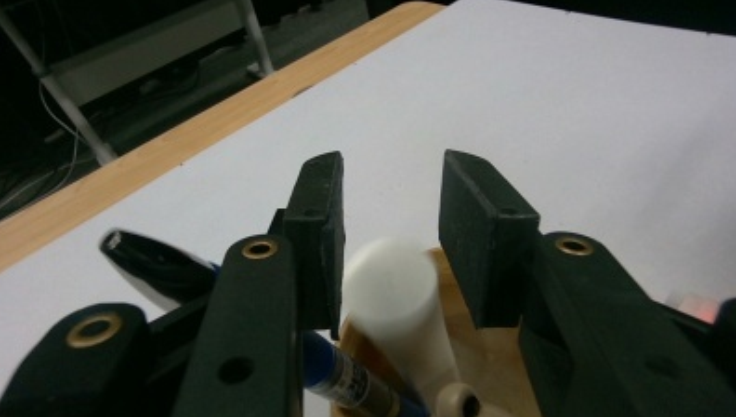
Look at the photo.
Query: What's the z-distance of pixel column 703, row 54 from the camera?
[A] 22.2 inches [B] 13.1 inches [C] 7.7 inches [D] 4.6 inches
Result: B
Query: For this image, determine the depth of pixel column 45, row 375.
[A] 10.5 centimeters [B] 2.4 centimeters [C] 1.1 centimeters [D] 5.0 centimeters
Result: D
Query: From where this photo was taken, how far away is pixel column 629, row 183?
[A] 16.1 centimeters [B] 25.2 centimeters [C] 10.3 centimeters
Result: B
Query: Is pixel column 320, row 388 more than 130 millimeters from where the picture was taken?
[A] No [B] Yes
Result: A
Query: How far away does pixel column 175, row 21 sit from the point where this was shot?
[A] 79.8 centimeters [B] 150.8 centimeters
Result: B
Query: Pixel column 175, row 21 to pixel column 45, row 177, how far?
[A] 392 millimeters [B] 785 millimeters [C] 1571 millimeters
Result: B
